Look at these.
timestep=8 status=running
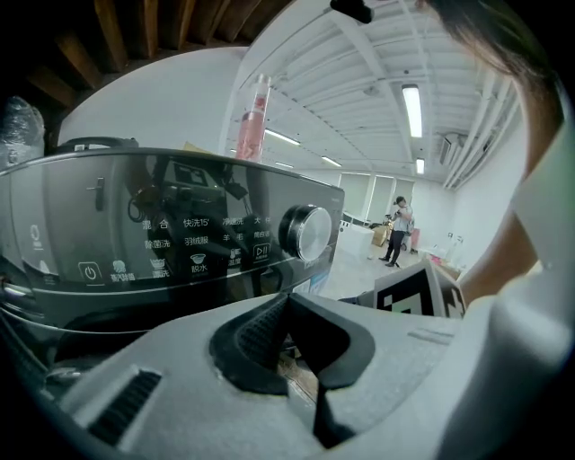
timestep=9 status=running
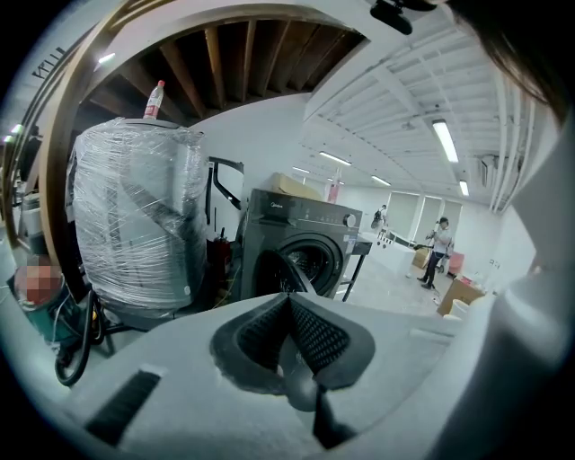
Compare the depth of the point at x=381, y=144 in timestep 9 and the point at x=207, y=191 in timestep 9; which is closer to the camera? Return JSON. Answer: {"result": "point at x=207, y=191 in timestep 9"}
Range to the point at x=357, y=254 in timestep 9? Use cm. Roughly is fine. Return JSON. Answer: {"result_cm": 131}
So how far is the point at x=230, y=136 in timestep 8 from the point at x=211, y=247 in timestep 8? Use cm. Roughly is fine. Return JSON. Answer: {"result_cm": 500}
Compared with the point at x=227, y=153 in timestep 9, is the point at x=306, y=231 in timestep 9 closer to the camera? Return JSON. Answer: {"result": true}
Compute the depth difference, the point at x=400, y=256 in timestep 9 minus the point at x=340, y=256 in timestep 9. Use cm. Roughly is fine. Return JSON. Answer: {"result_cm": 190}
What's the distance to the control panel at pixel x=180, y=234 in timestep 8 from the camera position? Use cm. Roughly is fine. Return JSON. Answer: {"result_cm": 8}
